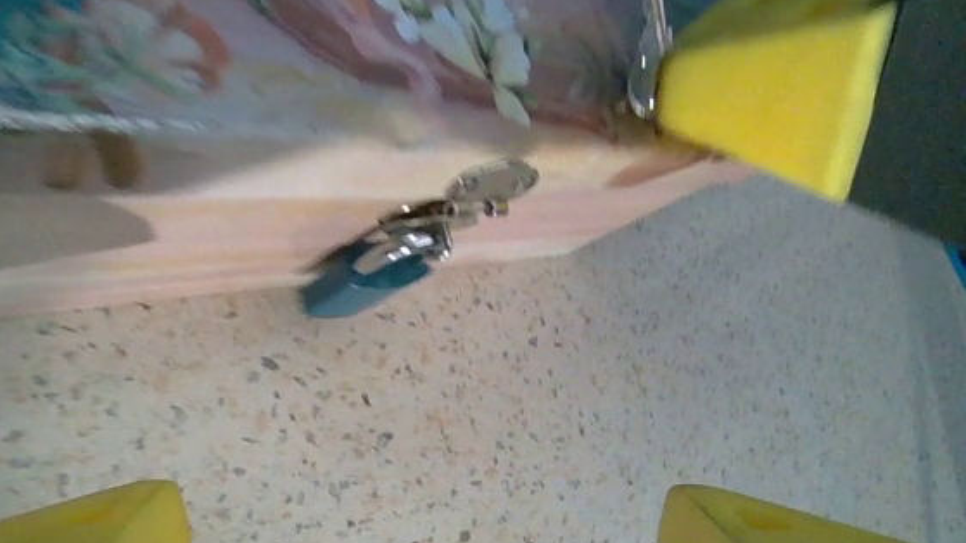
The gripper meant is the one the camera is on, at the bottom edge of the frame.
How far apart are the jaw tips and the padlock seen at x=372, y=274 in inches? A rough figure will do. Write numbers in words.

Three inches.

